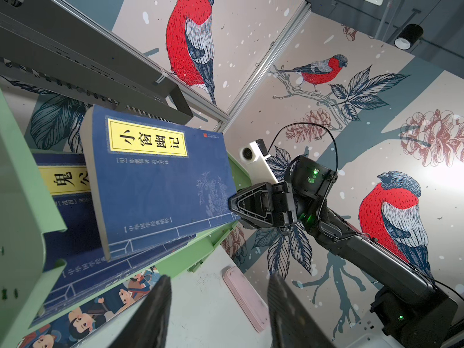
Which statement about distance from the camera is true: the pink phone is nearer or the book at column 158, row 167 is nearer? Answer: the book is nearer
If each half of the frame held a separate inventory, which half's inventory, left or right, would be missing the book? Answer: right
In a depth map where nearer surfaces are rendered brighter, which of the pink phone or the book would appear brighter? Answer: the book
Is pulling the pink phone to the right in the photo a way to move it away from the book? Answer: yes
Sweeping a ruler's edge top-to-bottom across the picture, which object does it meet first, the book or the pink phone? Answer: the book
